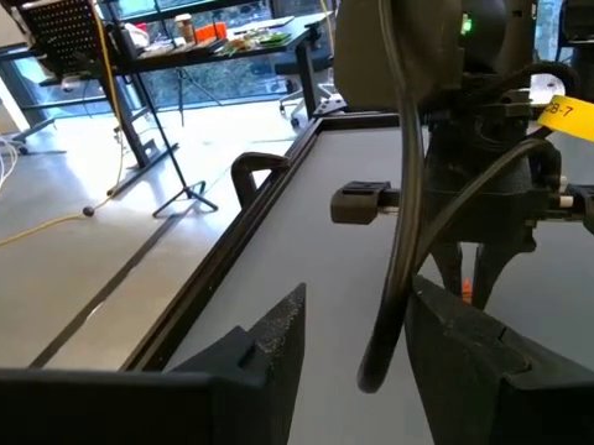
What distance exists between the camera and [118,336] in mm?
1555

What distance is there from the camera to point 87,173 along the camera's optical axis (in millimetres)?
3046

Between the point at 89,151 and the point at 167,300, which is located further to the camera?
the point at 89,151

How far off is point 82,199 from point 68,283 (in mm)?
941

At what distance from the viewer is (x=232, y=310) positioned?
34.0 cm

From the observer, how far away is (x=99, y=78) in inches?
80.84

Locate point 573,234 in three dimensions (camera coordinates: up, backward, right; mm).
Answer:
(-10, -331, 235)

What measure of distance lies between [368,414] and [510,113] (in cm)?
19.4

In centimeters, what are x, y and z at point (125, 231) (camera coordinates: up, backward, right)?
(-5.2, -223.2, -94.7)

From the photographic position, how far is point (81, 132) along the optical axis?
3.56 meters

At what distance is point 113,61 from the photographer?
2015 mm

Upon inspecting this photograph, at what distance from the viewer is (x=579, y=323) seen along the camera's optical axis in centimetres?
26.3

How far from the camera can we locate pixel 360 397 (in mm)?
252

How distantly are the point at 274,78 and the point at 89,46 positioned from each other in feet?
5.46

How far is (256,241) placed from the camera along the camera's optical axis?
416 millimetres

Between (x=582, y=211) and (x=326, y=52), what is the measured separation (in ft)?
7.41

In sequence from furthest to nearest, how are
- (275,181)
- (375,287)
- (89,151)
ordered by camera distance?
(89,151) > (275,181) > (375,287)

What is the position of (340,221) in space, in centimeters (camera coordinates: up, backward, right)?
(0.0, -27.3, 3.0)

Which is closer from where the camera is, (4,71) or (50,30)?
(50,30)

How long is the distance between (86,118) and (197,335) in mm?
3991

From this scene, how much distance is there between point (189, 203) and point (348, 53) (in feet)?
7.53

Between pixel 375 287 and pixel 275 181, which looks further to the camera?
pixel 275 181

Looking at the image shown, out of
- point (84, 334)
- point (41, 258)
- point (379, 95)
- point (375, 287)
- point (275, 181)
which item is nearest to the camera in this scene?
point (379, 95)
